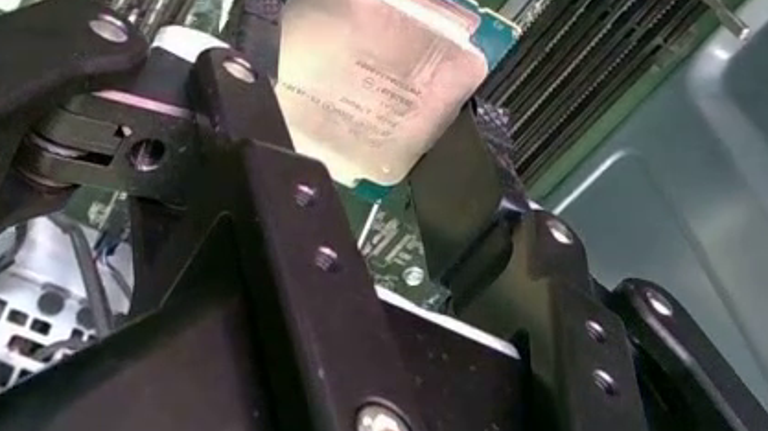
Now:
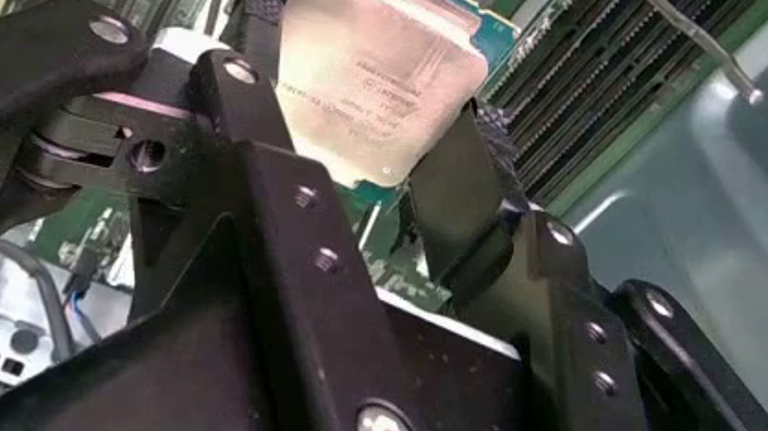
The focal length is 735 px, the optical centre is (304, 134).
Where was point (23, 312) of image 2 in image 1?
[50, 274]
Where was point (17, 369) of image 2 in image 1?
[44, 329]
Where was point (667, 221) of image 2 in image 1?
[666, 174]
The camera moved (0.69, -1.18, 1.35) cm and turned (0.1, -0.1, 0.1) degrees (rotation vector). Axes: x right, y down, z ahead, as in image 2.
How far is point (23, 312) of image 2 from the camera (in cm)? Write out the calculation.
In image 1: (50, 274)
Lens distortion: small
With the camera's turn undone = (50, 274) rotated by (-0.1, 0.1, -0.1) degrees = (52, 276)
Parallax in y = 276 - 312 = -36 px
Pixels from centre = 276 - 134 = 142 px
Depth = (focal length * move down - pixels from centre * move ahead) / parallax = (735 * (-1.18) - 142 * 1.35) / (-36) = (-867.3 - 191.7) / (-36) = -1059 / (-36) = 29.4 cm
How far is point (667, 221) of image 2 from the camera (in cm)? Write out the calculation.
In image 1: (666, 174)
Lens distortion: small
With the camera's turn undone = (666, 174) rotated by (-0.1, 0.1, -0.1) degrees = (668, 175)
Parallax in y = 175 - 221 = -46 px
Pixels from centre = 175 - 134 = 41 px
Depth = (focal length * move down - pixels from centre * move ahead) / parallax = (735 * (-1.18) - 41 * 1.35) / (-46) = (-867.3 - 55.35) / (-46) = -922.65 / (-46) = 20.1 cm
